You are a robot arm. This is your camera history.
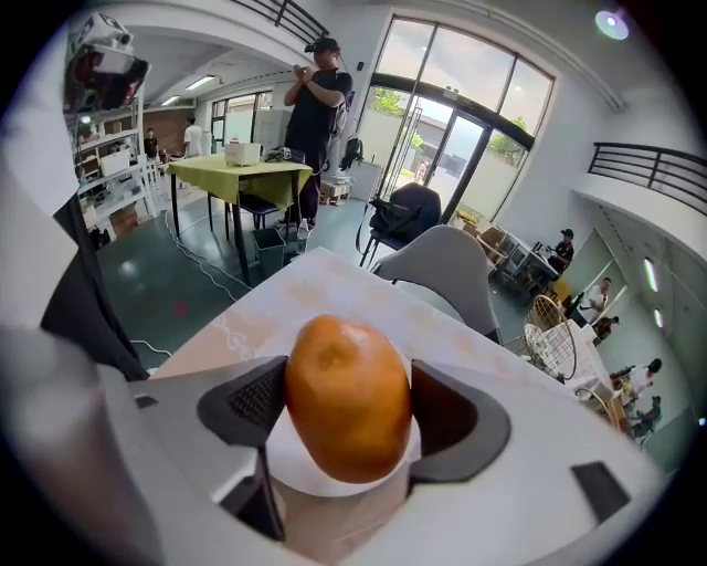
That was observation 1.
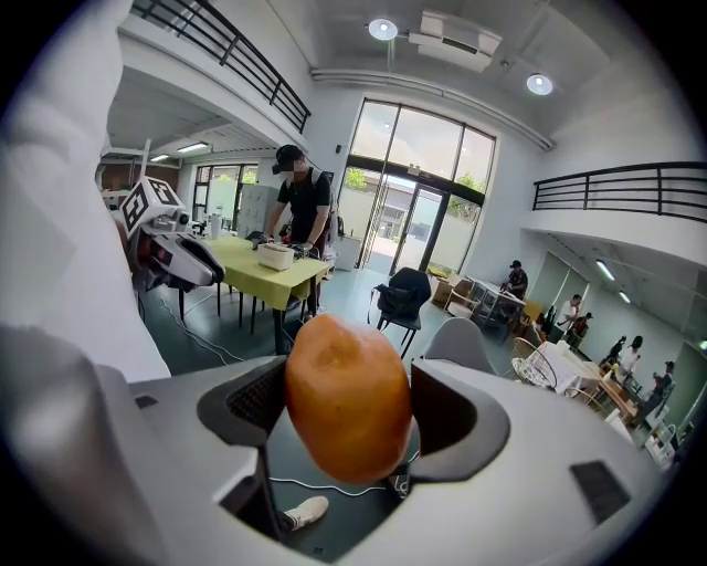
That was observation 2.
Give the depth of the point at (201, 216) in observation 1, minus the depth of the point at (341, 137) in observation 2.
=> -165.7cm
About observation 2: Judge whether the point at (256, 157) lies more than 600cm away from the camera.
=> nope
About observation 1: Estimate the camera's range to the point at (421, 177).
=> 310.5cm
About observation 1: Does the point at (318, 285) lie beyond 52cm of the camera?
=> nope
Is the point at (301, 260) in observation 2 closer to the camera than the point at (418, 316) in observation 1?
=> nope
